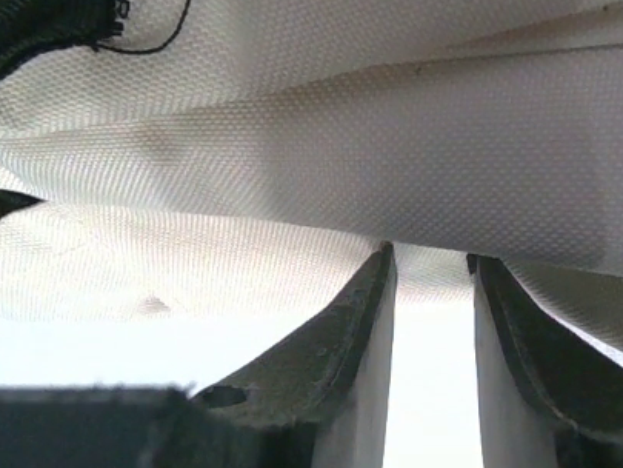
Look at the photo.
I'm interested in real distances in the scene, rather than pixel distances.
Going straight from the spot at (316, 384) to the spot at (599, 448) covers 4.4 cm.
The distance from the camera to the spot at (599, 448) comes out to 4.1 cm.
The real-world distance between the spot at (109, 223) and the spot at (214, 128) is approximately 4.0 cm.
From the viewpoint of this photo, the spot at (223, 60) is 12.6 cm away.
The distance of the spot at (49, 225) from the spot at (223, 60) is about 6.4 cm.
The picture puts the spot at (49, 225) at a depth of 16.4 cm.
Looking at the spot at (214, 128) and the spot at (316, 384), the camera sits closer to the spot at (316, 384).
